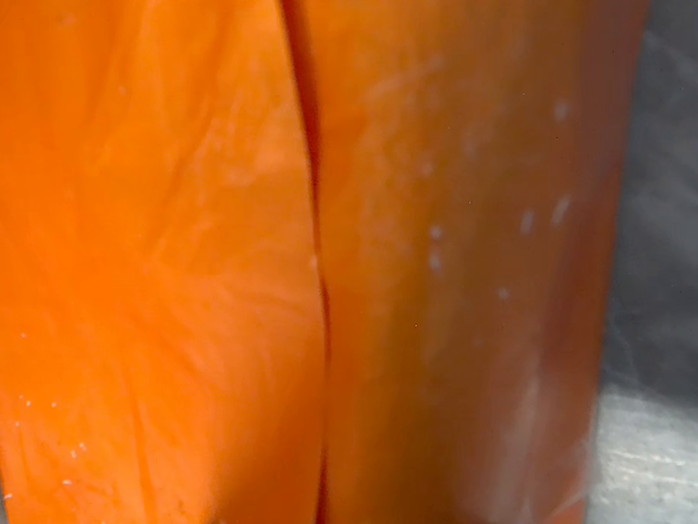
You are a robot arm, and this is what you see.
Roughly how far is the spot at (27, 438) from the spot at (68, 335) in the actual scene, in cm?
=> 4.1 centimetres.
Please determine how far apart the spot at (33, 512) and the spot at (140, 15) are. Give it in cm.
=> 12.4 centimetres.
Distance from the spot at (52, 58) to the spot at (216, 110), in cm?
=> 3.6 centimetres.
